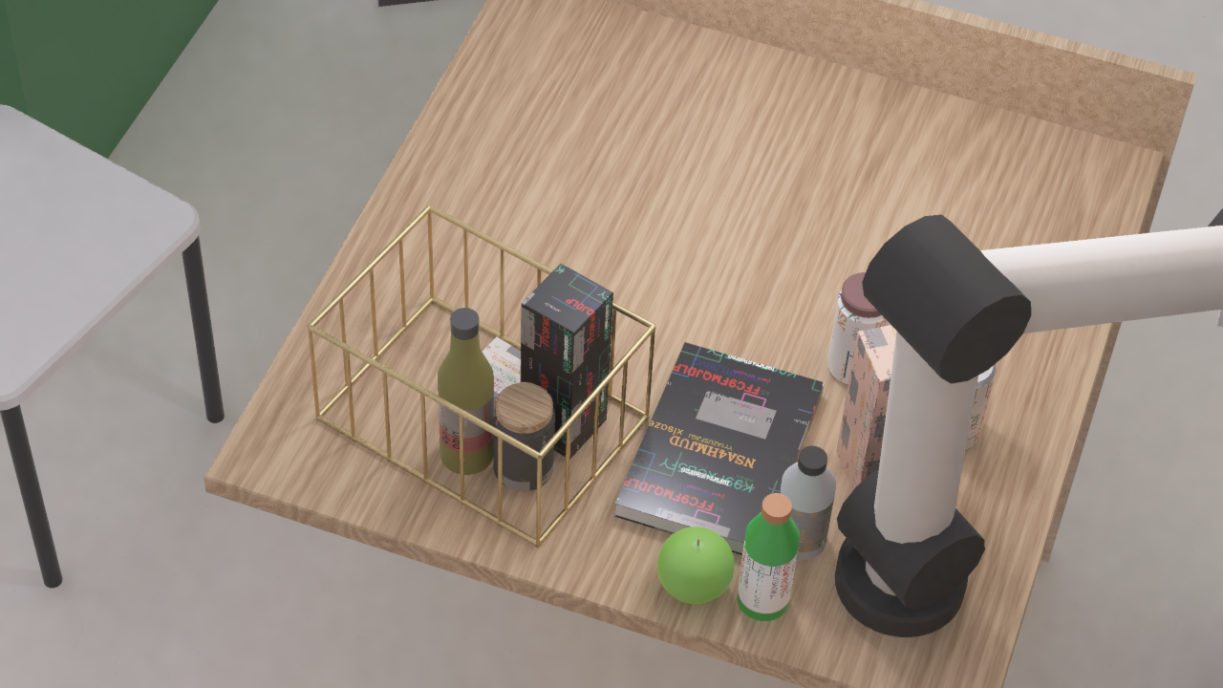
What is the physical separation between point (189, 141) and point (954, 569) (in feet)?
6.934

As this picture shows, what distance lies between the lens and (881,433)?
8.472ft

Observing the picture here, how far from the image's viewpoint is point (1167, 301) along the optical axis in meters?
2.288

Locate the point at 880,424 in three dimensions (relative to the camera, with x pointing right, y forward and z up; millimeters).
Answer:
(285, 2569, -86)

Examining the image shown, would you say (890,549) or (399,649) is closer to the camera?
(890,549)

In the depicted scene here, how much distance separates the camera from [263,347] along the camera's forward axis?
393.3 centimetres

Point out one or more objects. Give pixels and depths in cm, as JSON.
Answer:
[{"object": "jar", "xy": [527, 426], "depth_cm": 257.1}, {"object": "bottle", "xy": [768, 560], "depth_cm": 247.9}]

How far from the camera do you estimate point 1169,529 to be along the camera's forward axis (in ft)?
12.349

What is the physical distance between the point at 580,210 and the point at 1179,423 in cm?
138.6

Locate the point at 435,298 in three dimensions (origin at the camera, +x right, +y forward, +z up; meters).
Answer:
(-0.205, 2.825, 0.053)

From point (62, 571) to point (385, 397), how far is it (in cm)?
123.4

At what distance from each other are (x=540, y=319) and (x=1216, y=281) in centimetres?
69.4

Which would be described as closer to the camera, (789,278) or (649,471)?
(649,471)

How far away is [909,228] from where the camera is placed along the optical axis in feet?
7.233

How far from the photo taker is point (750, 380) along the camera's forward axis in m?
2.743

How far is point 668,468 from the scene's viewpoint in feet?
8.725

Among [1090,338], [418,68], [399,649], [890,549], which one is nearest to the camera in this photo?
[890,549]

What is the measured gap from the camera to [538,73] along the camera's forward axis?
3083 millimetres
